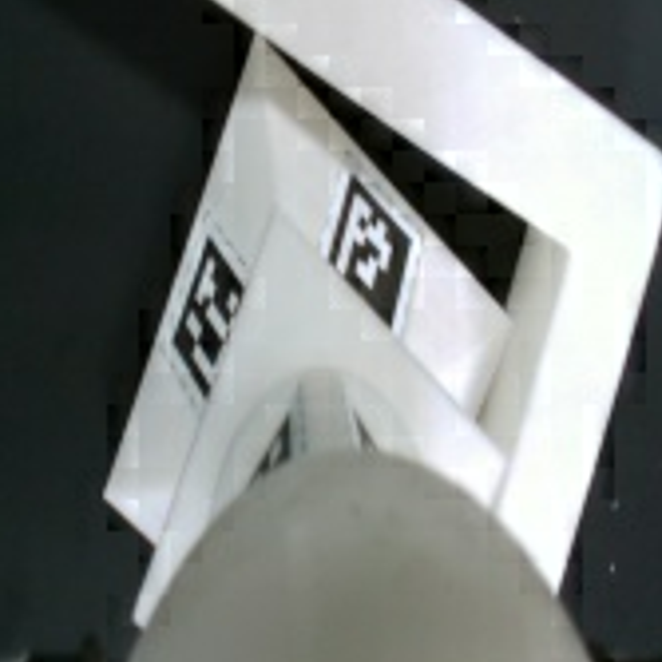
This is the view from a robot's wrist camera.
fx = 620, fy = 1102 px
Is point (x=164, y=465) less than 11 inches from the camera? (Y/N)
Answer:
Y
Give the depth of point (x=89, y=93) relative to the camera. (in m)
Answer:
about 0.175 meters
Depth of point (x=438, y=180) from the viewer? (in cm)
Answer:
about 18.1 centimeters
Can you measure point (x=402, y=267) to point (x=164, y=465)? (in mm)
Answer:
about 74 millimeters
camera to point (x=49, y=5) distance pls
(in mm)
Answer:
about 172 millimeters
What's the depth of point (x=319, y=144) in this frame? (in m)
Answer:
about 0.164 meters
